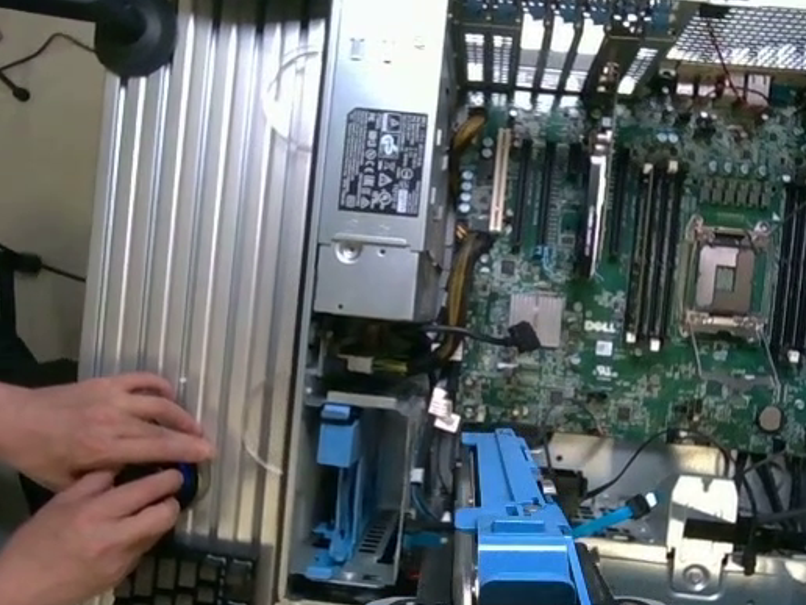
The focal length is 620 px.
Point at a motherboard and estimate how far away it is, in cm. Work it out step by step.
Position in the image: (672, 282)
Opposite edges: (633, 440), (656, 90)
Size in pixels = √((656 - 633)² + (440 - 90)²) = 351 px
Real size ≈ 29.8 cm
Distance = focal length · real size / size in pixels = 620 · 29.8 / 351 = 52.6 cm
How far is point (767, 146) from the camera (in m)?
0.516
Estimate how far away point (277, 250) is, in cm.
56.2
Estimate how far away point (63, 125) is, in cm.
145.5
